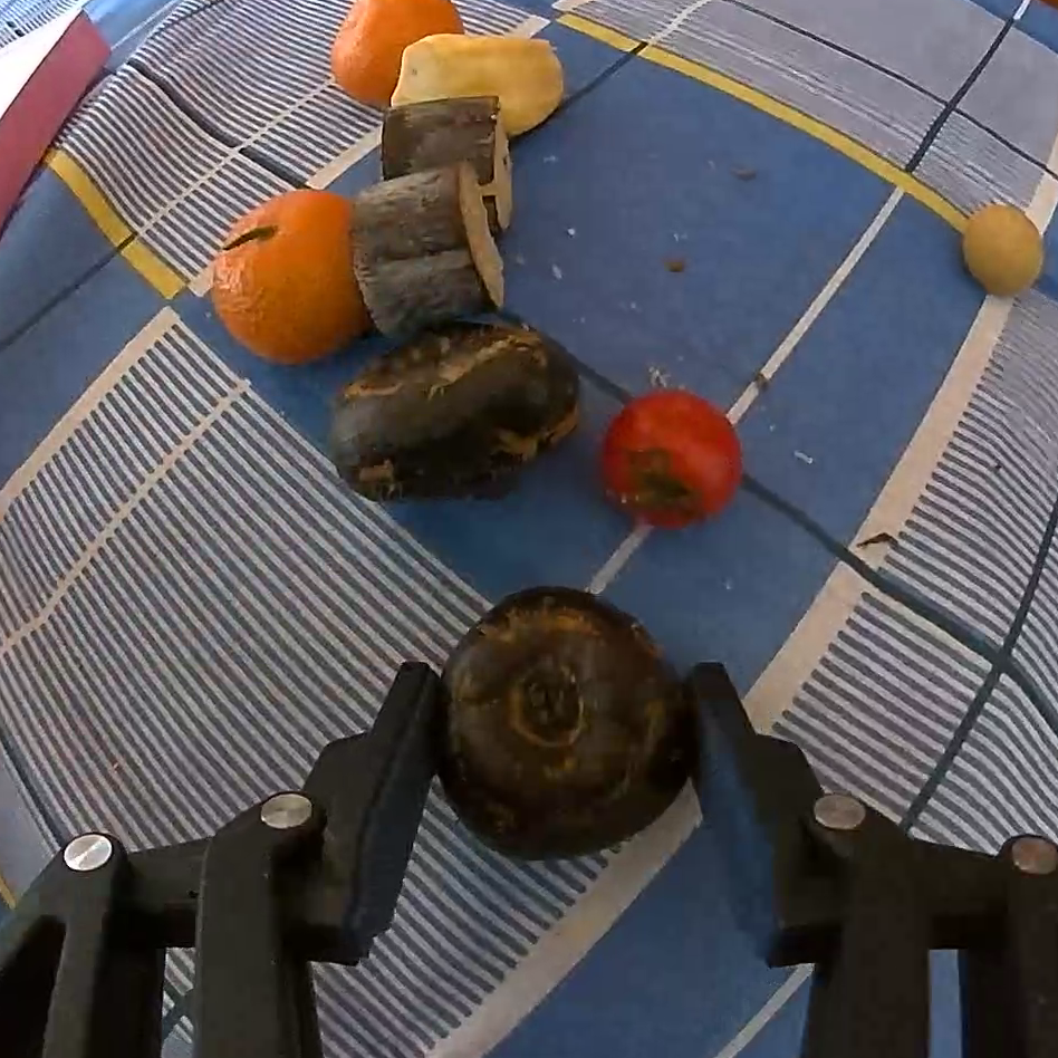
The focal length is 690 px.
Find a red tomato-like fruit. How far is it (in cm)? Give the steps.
Position in the image: (671, 458)
Endpoints: (615, 416), (727, 504)
Span in the image = √((727 − 615)² + (504 − 416)²) = 142 px
True span ≈ 2.6 cm
Depth = focal length × true span ÷ span in the image = 690 × 2.6 ÷ 142 = 12.6 cm
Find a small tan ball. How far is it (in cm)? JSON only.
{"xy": [1002, 249], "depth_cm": 14.1}
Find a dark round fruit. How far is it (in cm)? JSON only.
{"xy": [567, 723], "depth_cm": 10.1}
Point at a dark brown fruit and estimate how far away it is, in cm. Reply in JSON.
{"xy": [455, 411], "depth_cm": 10.6}
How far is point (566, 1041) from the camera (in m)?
0.097
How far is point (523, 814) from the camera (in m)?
0.098
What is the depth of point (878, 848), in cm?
6.8
